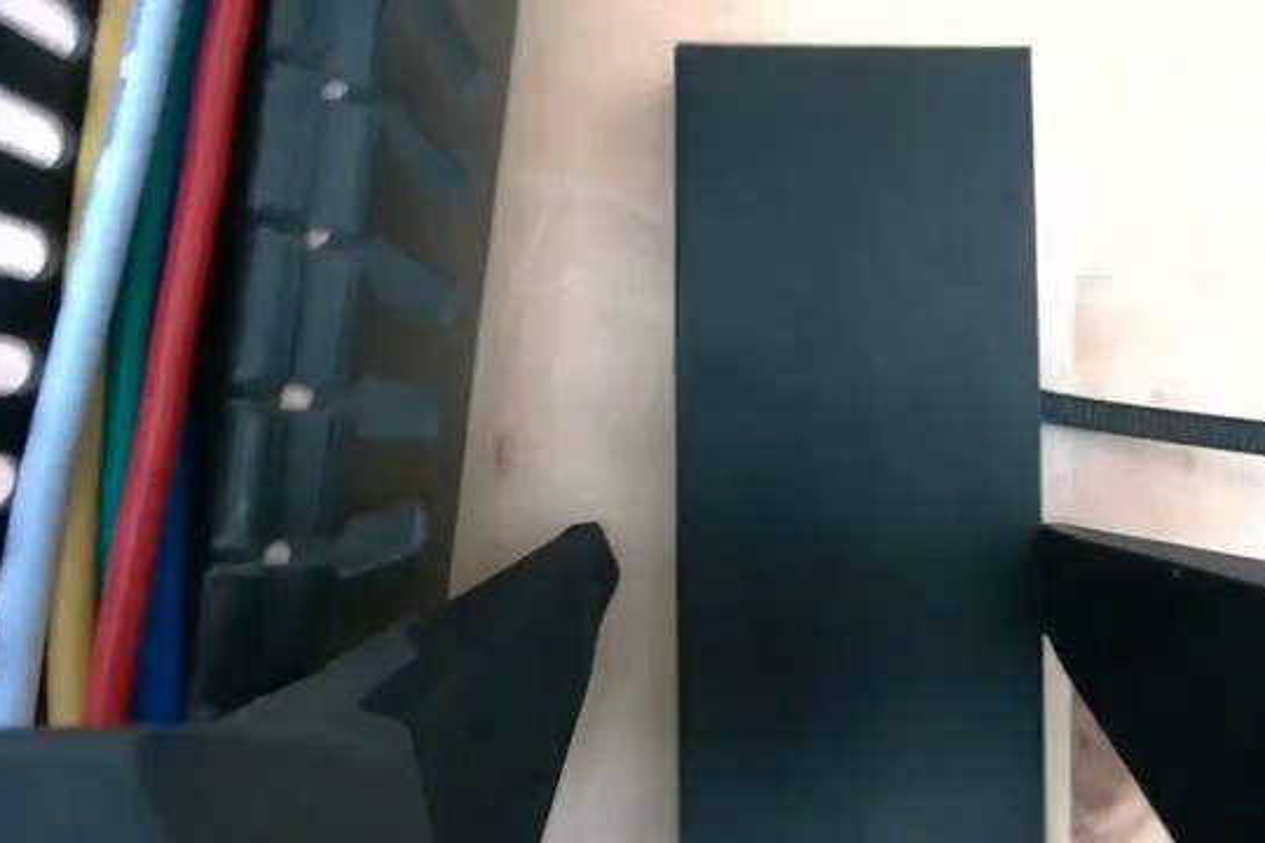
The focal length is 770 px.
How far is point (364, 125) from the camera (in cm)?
7.5
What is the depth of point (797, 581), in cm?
9.8
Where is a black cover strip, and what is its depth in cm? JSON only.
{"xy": [860, 387], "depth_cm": 9.7}
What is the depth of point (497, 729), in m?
0.070
